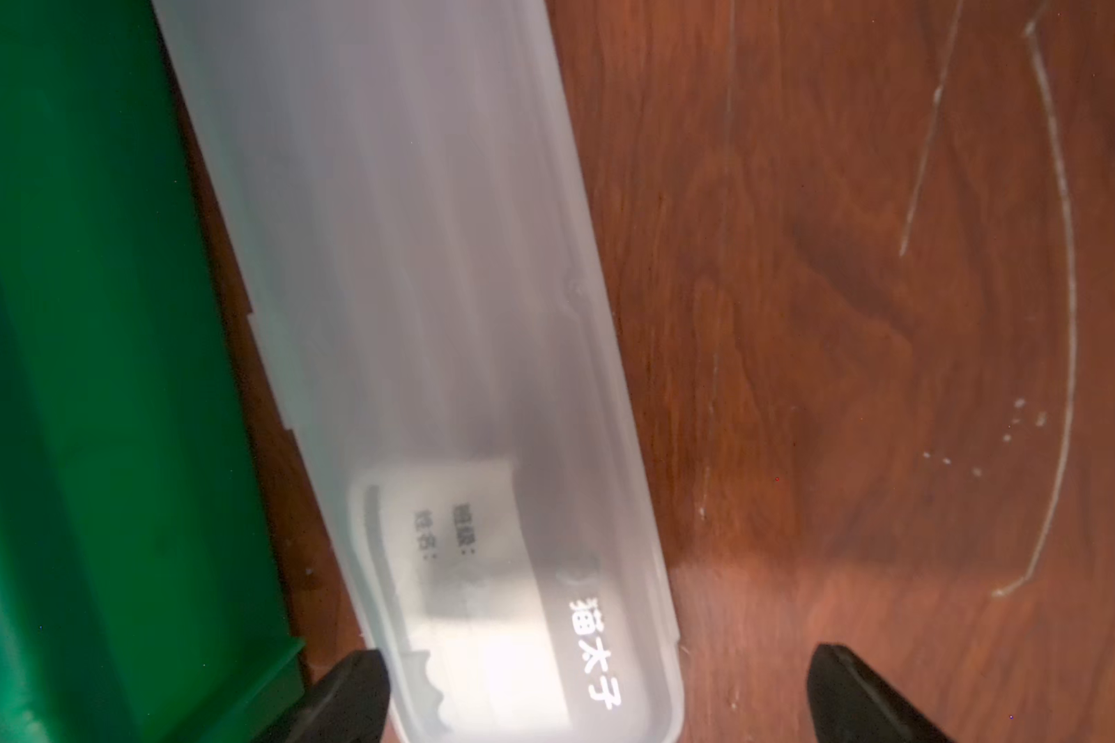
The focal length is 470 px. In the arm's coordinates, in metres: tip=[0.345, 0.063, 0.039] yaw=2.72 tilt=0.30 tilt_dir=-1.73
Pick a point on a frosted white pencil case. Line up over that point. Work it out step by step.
Frosted white pencil case: at (447, 326)
Spot straight below the gripper: (616, 611)
Gap right in the image ~ -0.041 m
Gap up in the image ~ 0.066 m
Image right, in the arm's axes = (cos(yaw), sin(yaw)) = (cos(2.72), sin(2.72)) = (-0.912, 0.409)
Image up, in the arm's axes = (-sin(yaw), cos(yaw)) = (-0.409, -0.912)
Move = gap right * image right + gap up * image up = -0.041 * (-0.912, 0.409) + 0.066 * (-0.409, -0.912) = (0.010, -0.077) m
New position = tip + move = (0.345, 0.063) + (0.010, -0.077) = (0.355, -0.014) m
Length of the move = sqrt(0.010**2 + (-0.077)**2) = 0.078 m
Lined up to begin with (within 0.02 m)? 0.078 >= 0.02, so no
